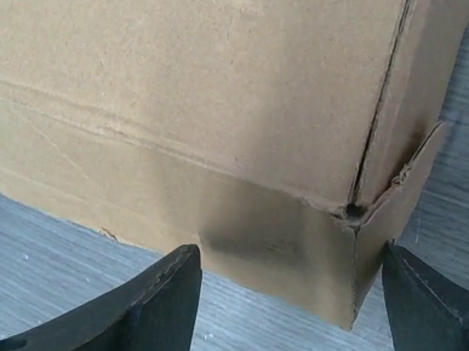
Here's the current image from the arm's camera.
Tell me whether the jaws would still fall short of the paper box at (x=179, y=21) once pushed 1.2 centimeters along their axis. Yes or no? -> yes
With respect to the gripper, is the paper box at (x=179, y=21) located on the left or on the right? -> left
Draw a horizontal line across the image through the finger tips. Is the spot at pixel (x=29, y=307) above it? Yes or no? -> no
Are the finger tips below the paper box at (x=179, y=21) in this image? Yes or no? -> yes
